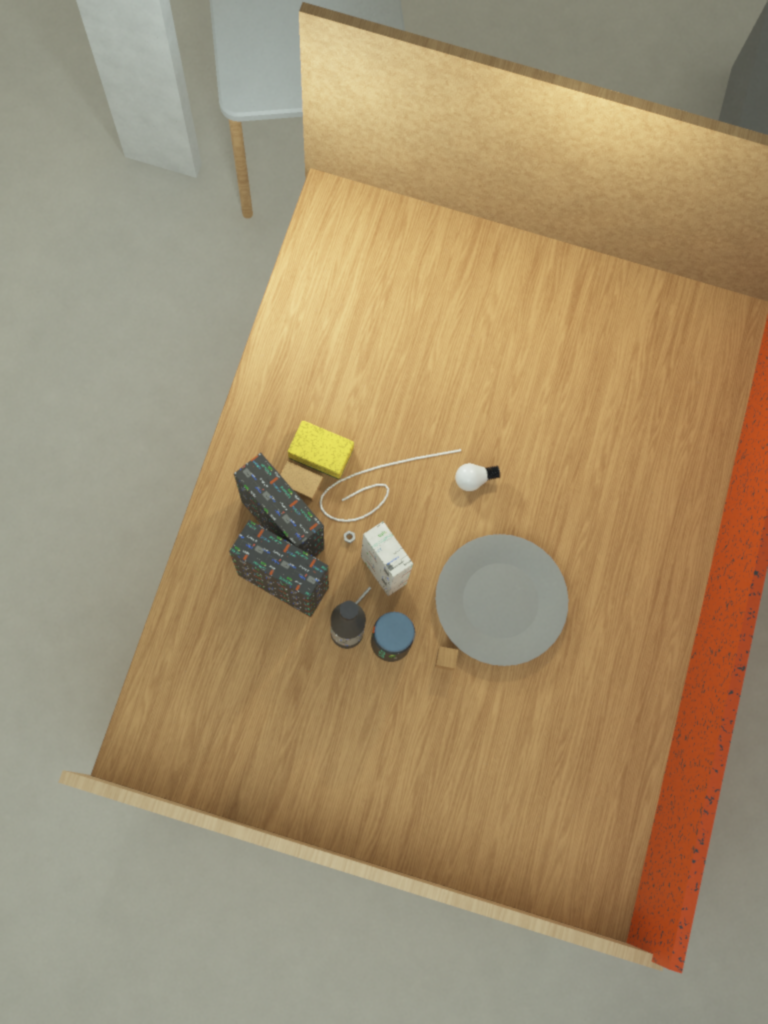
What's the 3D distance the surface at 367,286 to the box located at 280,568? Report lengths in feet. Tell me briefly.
Around 2.2 feet, point to point.
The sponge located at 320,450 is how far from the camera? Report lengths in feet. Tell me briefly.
Roughly 6.8 feet.
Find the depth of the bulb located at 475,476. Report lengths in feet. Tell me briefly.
About 6.8 feet from the camera.
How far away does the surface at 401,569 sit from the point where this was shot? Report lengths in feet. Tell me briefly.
Maybe 6.2 feet.
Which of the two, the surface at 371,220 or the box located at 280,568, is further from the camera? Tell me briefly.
The surface at 371,220, by depth.
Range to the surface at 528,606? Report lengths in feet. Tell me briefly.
Depth: 6.7 feet.
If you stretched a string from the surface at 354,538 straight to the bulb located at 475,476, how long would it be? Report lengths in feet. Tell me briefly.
About 0.8 feet.
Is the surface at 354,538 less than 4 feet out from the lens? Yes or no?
No.
